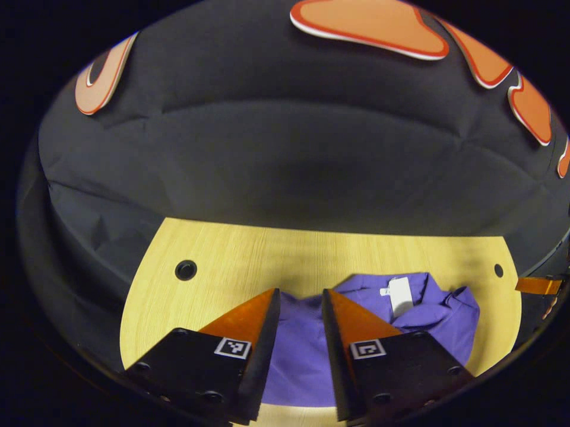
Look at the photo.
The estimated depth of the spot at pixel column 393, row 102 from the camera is 5.2in.
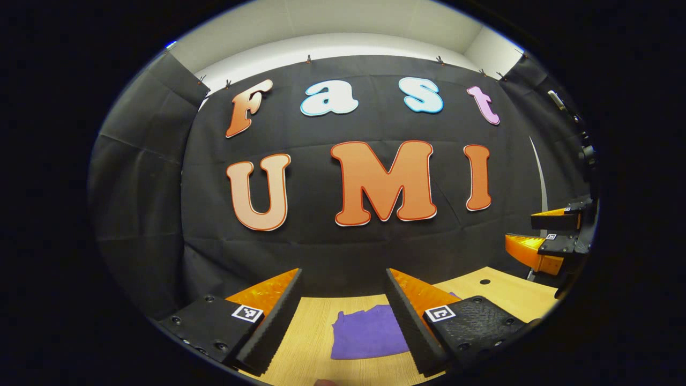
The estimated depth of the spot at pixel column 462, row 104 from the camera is 21.4in.
